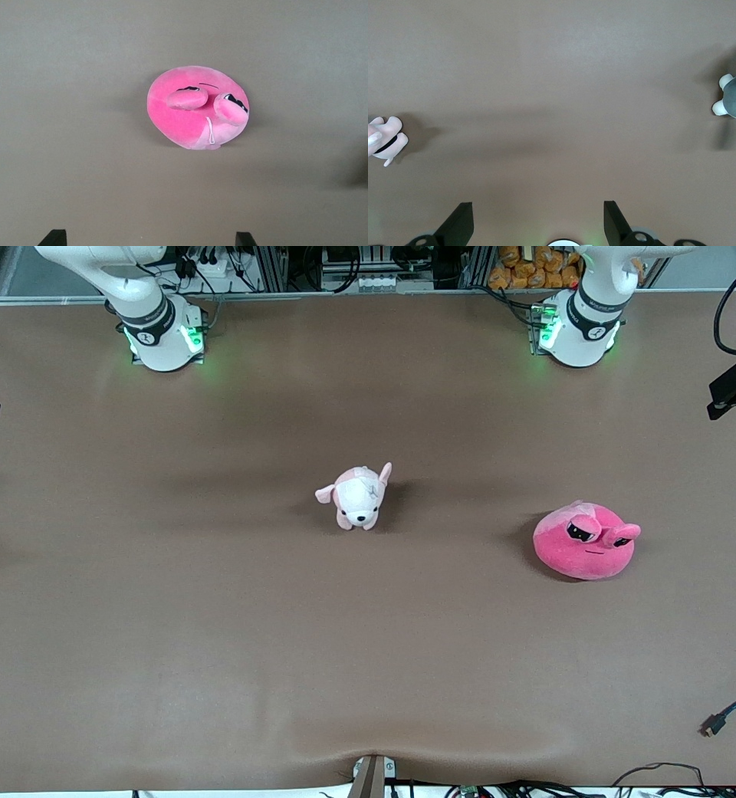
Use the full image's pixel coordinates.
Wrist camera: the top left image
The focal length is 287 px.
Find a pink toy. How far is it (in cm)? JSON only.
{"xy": [196, 107], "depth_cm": 42.3}
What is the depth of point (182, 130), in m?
0.48
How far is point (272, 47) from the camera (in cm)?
55.6
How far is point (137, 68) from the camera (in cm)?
57.6
